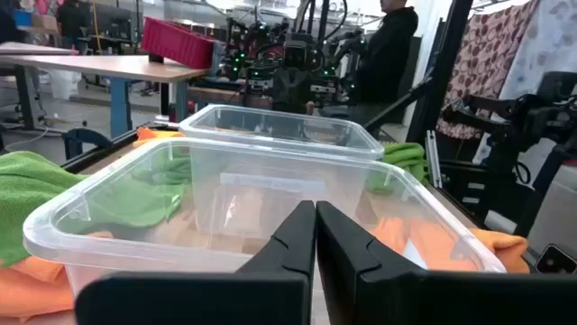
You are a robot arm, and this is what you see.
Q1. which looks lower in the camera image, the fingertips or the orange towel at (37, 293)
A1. the orange towel at (37, 293)

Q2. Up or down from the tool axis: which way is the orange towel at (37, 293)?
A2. down

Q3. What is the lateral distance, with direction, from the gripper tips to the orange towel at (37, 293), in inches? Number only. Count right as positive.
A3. -9.0

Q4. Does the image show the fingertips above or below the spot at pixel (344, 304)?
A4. above

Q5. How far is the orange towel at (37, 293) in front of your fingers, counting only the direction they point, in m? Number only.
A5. 0.098

